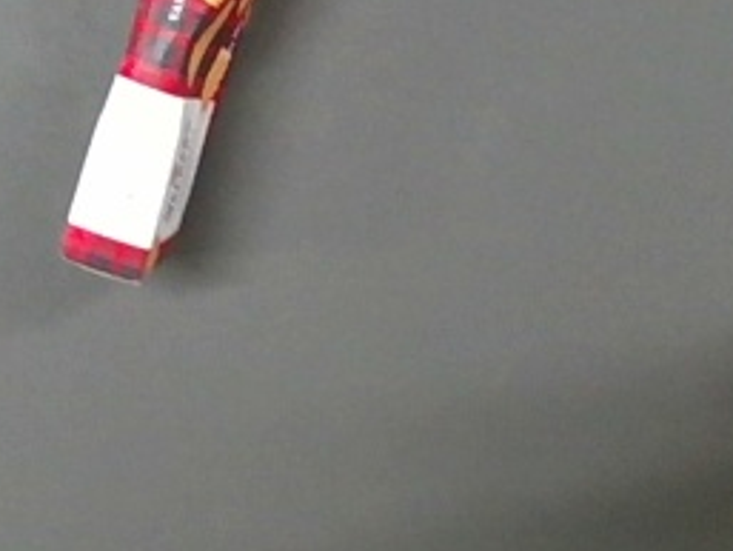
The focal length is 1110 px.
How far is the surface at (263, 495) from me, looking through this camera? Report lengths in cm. 66.3 centimetres
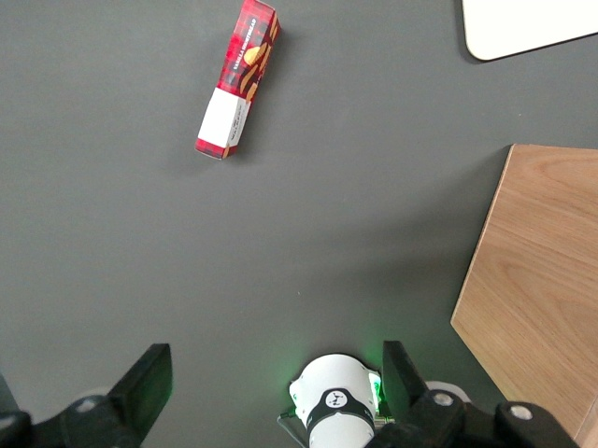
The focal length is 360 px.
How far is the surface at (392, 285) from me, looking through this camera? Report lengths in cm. 68.8 centimetres
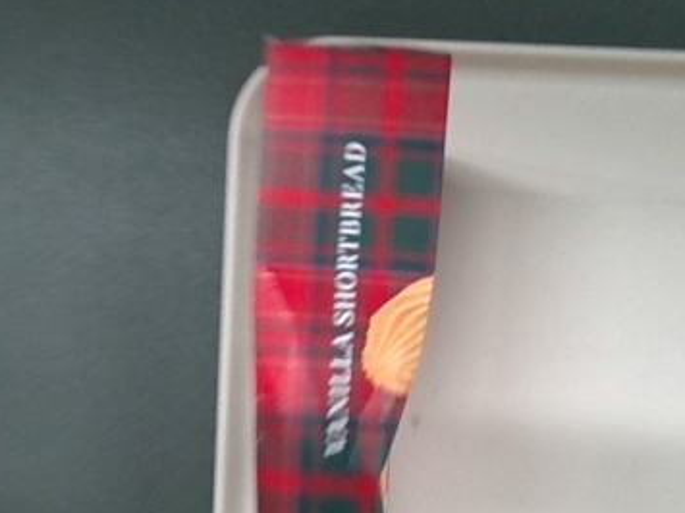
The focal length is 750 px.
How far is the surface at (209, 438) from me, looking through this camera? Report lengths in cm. 26.2 centimetres
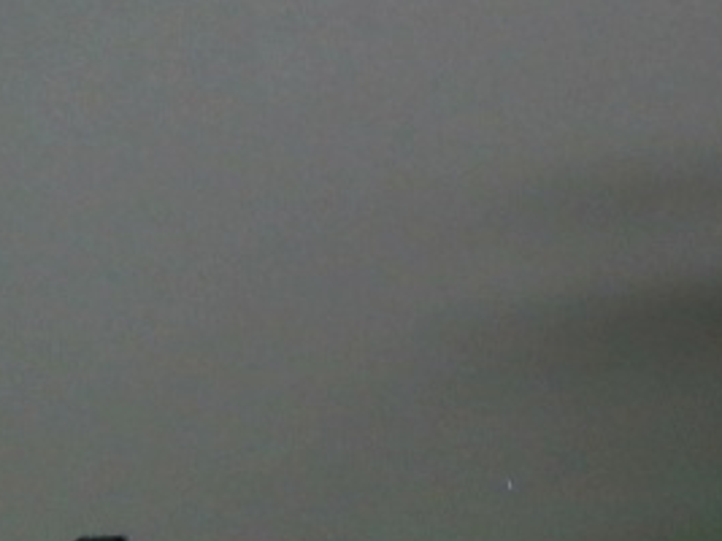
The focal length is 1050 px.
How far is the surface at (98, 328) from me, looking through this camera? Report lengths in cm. 64.6 centimetres
